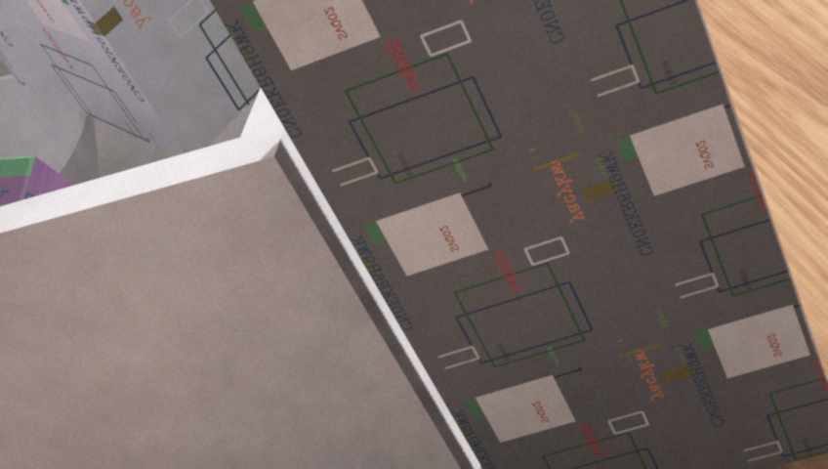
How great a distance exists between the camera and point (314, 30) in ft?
0.852

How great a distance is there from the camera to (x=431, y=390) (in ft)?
1.156

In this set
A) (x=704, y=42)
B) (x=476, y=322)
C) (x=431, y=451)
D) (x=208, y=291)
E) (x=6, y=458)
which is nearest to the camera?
(x=704, y=42)

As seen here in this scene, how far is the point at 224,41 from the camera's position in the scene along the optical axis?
45.4cm

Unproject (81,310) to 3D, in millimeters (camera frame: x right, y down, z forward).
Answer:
(-84, 19, 341)

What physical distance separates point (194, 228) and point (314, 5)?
81 mm

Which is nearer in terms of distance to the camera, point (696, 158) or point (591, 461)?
point (696, 158)

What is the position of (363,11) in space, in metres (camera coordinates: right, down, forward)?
(-0.010, -0.043, 0.257)

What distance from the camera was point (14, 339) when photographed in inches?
13.84

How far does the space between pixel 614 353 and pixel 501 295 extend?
0.103 ft

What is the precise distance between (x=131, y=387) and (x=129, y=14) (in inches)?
5.14

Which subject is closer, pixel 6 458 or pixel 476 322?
pixel 476 322

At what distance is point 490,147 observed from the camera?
275 mm

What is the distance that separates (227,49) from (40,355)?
14.3cm

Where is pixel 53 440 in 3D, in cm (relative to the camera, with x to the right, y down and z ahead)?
(-10.1, 5.7, 37.7)

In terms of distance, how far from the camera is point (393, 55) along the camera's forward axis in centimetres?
26.2

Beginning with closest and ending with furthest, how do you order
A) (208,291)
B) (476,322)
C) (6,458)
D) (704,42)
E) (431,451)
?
(704,42)
(476,322)
(208,291)
(431,451)
(6,458)

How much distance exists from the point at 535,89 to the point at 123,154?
0.377m

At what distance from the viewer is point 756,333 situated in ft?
0.997

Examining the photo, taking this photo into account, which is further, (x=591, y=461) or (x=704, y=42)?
(x=591, y=461)

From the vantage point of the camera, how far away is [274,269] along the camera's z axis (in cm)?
32.2

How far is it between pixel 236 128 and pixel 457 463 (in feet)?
0.867

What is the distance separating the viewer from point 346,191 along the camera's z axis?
28.3 cm
